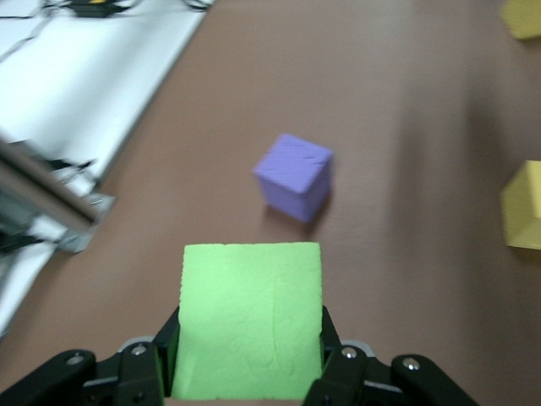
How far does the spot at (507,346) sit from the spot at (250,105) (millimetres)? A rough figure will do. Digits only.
412
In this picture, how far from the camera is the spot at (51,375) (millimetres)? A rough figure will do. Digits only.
99
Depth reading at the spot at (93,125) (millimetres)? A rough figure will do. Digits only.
546
